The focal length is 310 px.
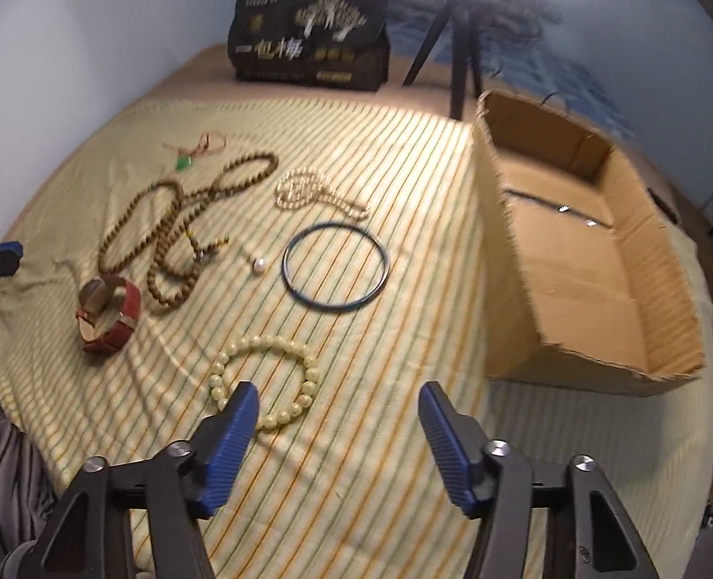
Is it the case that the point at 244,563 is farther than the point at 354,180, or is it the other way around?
the point at 354,180

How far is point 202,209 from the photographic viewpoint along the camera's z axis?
0.236 m

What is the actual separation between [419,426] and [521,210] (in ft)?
0.636

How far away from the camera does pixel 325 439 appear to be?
0.151 metres

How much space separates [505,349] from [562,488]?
9.3 centimetres

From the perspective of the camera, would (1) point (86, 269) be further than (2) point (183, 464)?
Yes

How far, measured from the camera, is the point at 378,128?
0.298 meters

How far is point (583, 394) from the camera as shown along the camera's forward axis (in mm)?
160

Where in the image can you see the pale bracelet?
(264, 374)

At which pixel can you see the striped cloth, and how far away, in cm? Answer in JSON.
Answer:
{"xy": [396, 451], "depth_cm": 14.8}

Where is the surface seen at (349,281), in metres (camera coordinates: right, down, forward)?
(-0.005, -0.005, 0.201)

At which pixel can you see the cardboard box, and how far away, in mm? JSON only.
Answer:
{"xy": [595, 283], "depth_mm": 200}

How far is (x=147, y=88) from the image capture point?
1.387 ft

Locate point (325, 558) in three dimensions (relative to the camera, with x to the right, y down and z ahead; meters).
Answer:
(-0.014, 0.139, 0.117)

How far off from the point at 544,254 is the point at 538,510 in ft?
0.595

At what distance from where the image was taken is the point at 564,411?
15.6cm

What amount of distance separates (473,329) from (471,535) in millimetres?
124

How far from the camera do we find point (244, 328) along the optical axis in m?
0.182

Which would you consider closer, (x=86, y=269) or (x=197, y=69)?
(x=86, y=269)

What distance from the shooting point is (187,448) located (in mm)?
67
